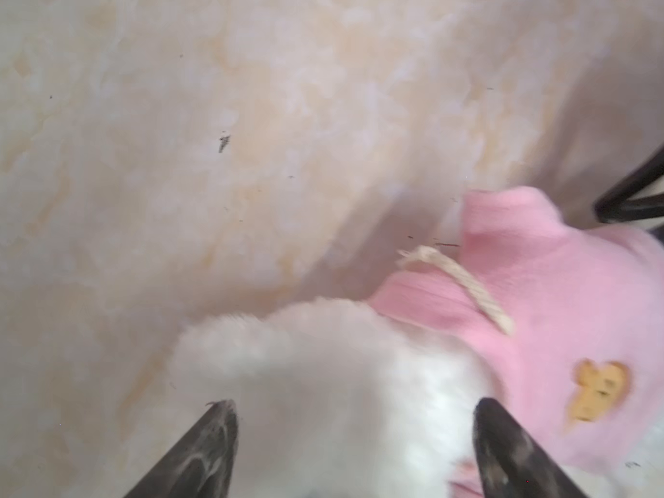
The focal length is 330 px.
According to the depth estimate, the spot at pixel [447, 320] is 13.3 cm from the camera.
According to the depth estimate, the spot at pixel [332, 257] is 23.8 cm from the camera.
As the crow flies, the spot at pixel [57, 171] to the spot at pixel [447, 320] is 30.7 cm.
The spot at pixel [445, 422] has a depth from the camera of 12.8 cm.
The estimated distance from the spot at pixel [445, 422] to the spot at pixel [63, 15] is 39.4 cm.
